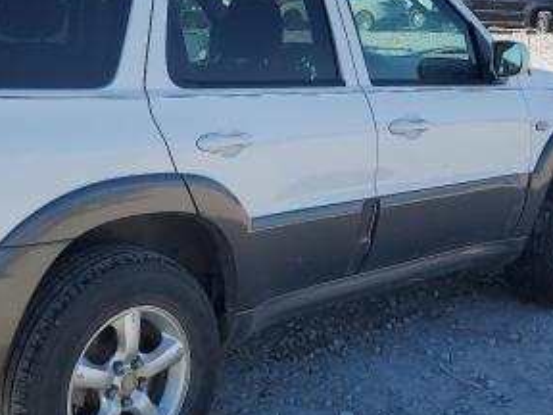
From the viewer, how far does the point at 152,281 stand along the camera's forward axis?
2887mm

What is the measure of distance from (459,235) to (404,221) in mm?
486

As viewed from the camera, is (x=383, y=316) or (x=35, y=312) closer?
(x=35, y=312)

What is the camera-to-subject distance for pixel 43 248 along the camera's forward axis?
8.50 ft

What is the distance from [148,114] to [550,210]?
105 inches

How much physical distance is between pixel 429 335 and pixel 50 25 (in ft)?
8.53

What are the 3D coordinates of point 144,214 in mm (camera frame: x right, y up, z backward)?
(-419, -22, -2916)

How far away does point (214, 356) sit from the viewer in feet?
10.5

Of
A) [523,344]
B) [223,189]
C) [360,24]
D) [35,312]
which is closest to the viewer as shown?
[35,312]

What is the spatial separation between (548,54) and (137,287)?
19005mm

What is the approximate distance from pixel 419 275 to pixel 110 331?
5.70ft

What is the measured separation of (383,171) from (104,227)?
1.33 m

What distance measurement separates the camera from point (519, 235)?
473 centimetres

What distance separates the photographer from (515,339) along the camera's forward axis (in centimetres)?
460

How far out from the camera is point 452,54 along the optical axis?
14.1 feet

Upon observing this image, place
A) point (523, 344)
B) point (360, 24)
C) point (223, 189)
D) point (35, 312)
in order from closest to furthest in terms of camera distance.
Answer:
point (35, 312) → point (223, 189) → point (360, 24) → point (523, 344)

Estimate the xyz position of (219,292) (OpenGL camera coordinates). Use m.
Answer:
(-0.21, -0.31, -3.39)

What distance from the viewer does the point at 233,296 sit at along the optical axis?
11.0ft

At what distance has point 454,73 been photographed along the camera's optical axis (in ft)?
14.0

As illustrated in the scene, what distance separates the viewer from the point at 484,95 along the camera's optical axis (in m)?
4.35

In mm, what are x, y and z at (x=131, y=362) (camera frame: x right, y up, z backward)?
(-464, -496, -2940)

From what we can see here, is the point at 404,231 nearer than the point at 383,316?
Yes

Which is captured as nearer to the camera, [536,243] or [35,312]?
[35,312]
